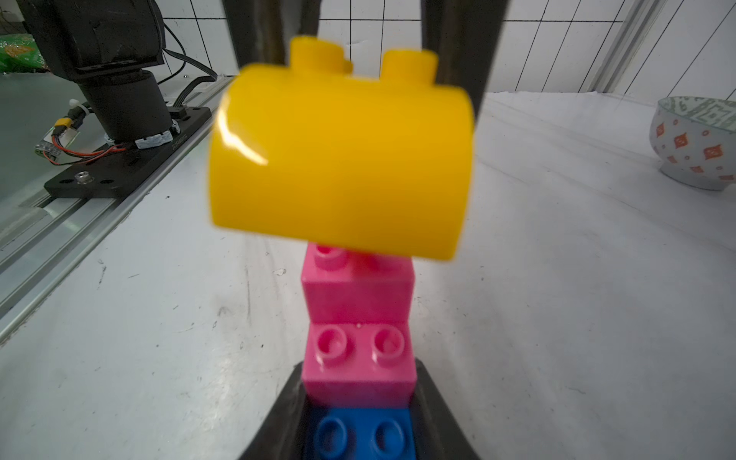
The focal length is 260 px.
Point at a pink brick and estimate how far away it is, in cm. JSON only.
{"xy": [358, 371], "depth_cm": 6.6}
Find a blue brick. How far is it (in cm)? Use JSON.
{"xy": [346, 433], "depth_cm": 6.8}
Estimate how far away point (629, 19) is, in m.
0.476
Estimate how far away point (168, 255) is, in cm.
18.0
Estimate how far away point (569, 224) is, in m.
0.211
